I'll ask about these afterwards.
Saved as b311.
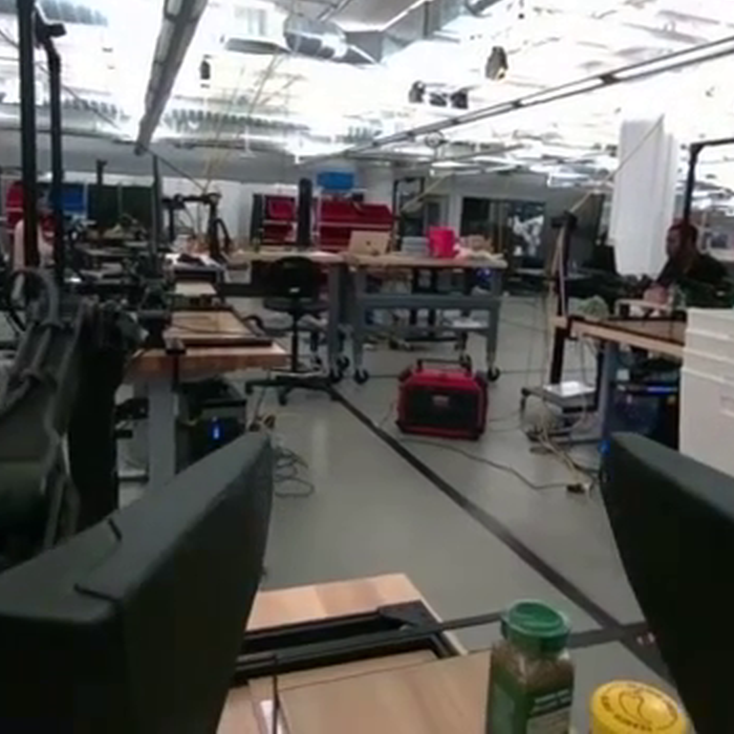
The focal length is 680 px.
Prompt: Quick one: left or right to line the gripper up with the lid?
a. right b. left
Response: a

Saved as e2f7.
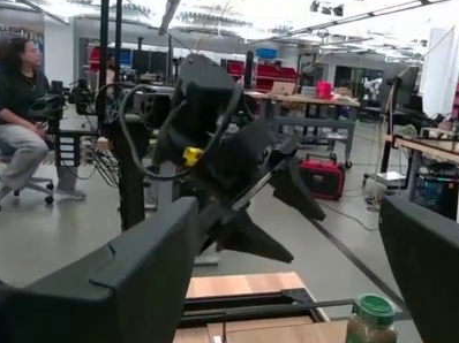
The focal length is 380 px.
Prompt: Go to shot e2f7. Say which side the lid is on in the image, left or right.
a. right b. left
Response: a

